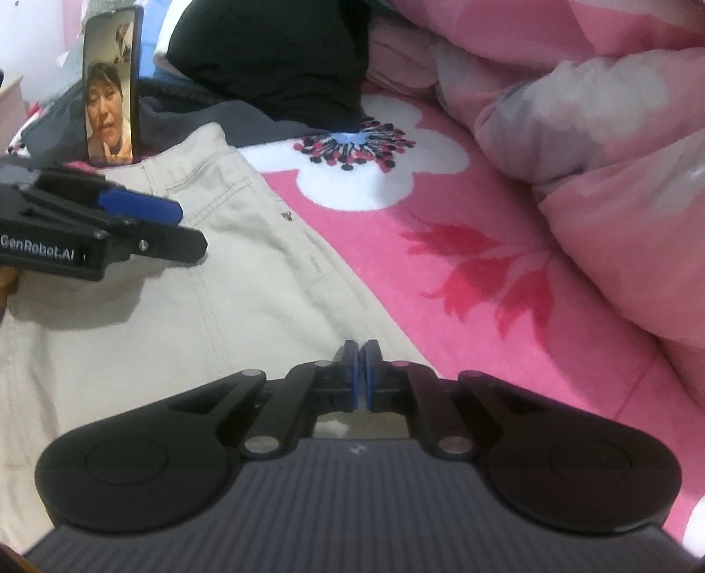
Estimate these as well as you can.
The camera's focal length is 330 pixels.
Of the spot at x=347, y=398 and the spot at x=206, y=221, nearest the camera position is the spot at x=347, y=398.
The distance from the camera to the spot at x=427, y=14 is 0.236 m.
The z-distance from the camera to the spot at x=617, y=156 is 0.126 m.
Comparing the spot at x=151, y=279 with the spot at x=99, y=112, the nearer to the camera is the spot at x=151, y=279.
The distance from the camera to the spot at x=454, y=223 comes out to 0.251 m.
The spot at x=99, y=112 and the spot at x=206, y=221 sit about 0.172 m from each other.
